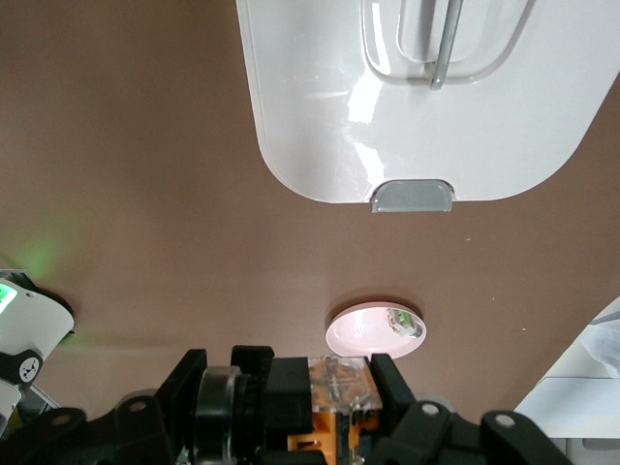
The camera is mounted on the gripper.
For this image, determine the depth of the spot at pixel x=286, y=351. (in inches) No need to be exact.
Roughly 30 in
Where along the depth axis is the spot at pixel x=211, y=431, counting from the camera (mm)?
Roughly 118 mm
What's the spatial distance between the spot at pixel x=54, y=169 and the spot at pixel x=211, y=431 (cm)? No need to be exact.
Roughly 48 cm
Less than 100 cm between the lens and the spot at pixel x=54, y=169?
Yes
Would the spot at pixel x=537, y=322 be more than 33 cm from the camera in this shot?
Yes
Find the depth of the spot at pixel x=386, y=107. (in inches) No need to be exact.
Roughly 10 in
